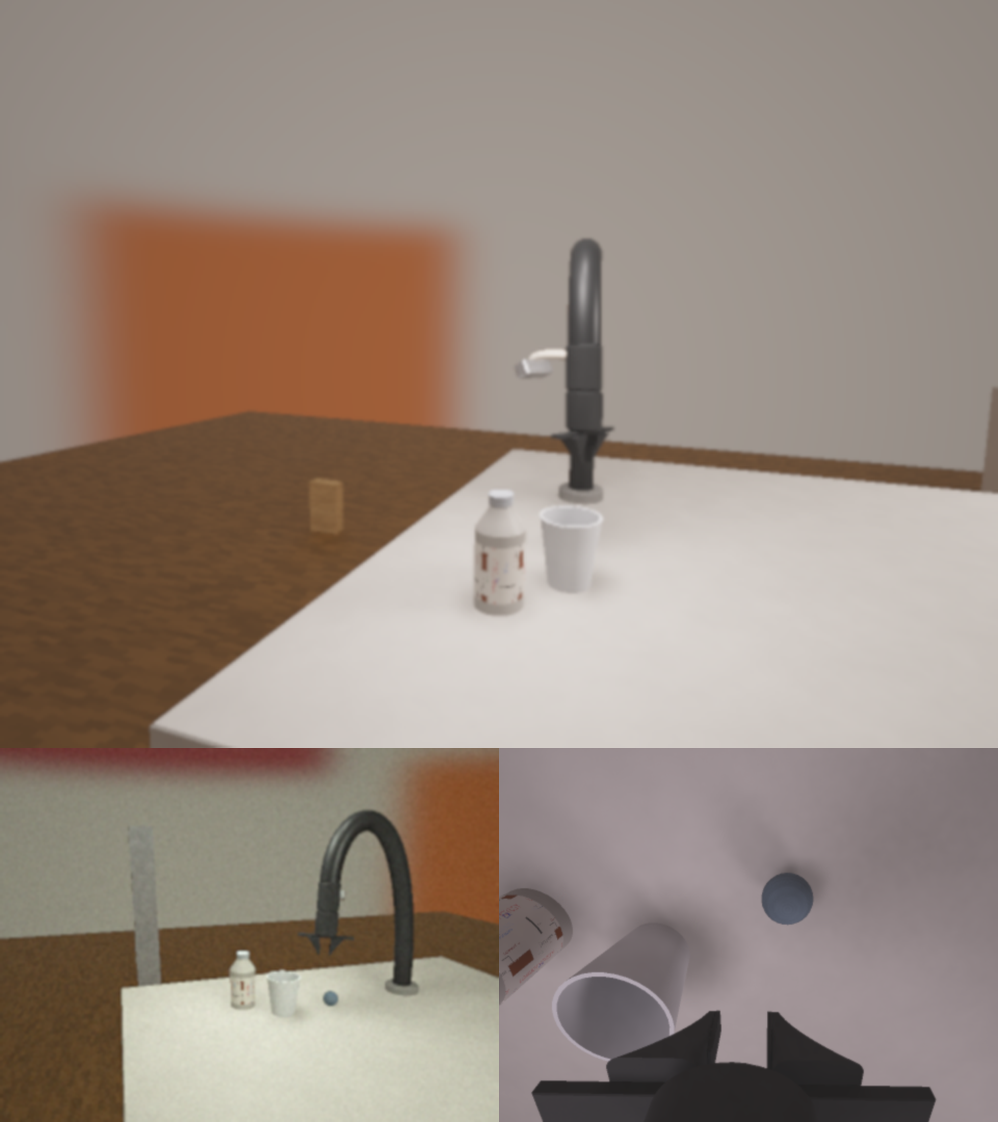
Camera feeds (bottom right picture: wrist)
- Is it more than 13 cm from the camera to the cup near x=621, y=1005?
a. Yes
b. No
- a
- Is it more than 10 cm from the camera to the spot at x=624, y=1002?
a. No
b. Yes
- b
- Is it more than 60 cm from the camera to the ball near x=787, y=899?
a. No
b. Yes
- a
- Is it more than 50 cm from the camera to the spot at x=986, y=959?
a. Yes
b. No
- b
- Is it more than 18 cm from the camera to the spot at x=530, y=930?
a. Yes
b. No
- a
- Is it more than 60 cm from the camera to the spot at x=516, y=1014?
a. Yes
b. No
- b
